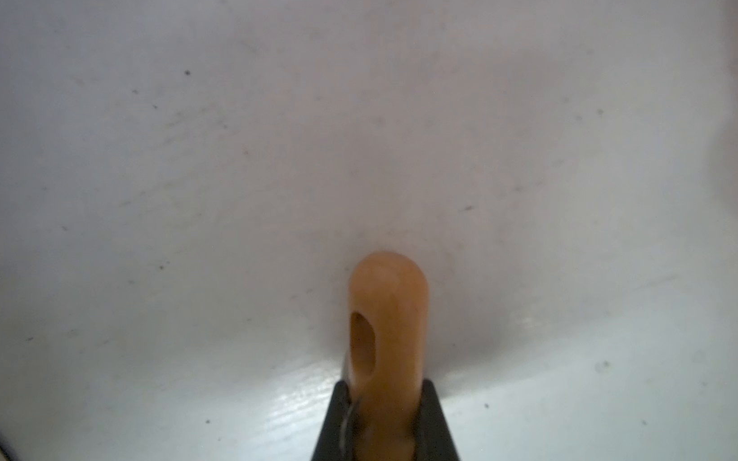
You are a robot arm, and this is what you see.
How far away does pixel (686, 116) sit from the point where this was shot?
A: 7.3 centimeters
B: 4.1 centimeters

A

distance from camera to pixel (173, 103)?
A: 8.2 centimeters
B: 5.0 centimeters

A

Depth to pixel (342, 437), please.
A: 11.0 centimeters
B: 7.5 centimeters

B

distance from camera to pixel (398, 199)?
A: 8.5 centimeters
B: 2.0 centimeters
C: 4.1 centimeters
D: 0.9 centimeters

A

Let me know the depth of pixel (290, 178).
A: 8.5 centimeters
B: 4.2 centimeters

A

What's the camera's distance to pixel (63, 192)?
A: 4.2 centimeters
B: 19.2 centimeters
C: 2.0 centimeters
D: 9.0 centimeters

D

What's the depth to pixel (427, 210)?
A: 8.5 centimeters
B: 13.2 centimeters
C: 5.5 centimeters
D: 20.5 centimeters

A

